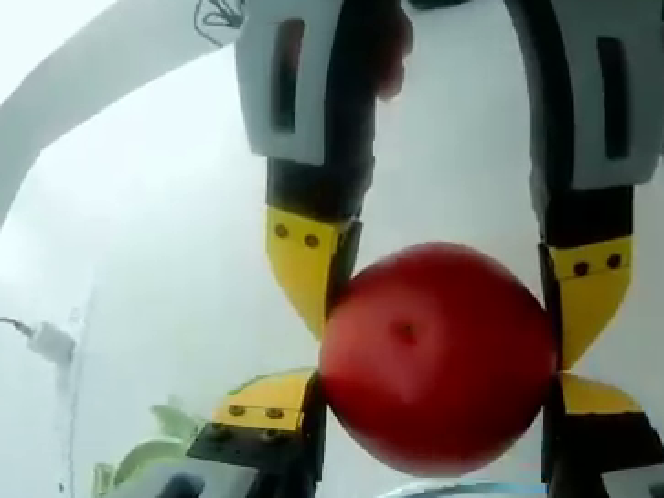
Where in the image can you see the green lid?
(150,456)

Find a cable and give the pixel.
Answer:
[41,339]

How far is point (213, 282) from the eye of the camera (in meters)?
0.32

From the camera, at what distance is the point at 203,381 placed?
27.1 cm

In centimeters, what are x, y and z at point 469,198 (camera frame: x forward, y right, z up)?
(26.1, 9.7, 3.5)

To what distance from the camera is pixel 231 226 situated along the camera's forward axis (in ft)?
1.13

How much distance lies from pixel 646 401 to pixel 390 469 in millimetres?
148

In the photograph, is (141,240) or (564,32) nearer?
(564,32)

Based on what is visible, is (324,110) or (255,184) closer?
(324,110)

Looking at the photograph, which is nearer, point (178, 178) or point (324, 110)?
point (324, 110)

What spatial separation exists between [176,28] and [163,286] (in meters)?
1.01

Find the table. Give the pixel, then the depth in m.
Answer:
(165, 248), 0.369 m

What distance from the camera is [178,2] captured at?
91.8 centimetres

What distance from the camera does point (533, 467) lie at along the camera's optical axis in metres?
0.16

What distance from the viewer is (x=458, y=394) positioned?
0.09 metres

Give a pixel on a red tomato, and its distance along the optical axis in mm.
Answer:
[436, 357], 94 mm

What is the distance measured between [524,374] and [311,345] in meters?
0.18

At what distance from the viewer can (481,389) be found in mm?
89

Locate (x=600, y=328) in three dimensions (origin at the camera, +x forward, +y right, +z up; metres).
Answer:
(0.096, 0.080, -0.027)

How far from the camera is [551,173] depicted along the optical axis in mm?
83

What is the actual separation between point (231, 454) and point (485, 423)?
2.50 inches
